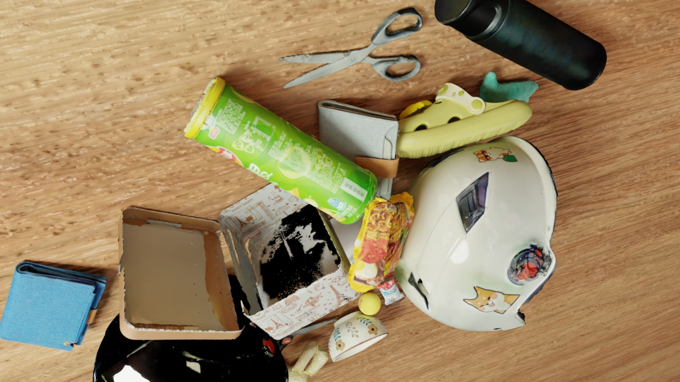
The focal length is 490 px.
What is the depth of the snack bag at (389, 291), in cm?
88.9
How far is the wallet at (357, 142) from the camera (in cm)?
60.9
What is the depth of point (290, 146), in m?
0.507
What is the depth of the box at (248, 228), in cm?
59.4
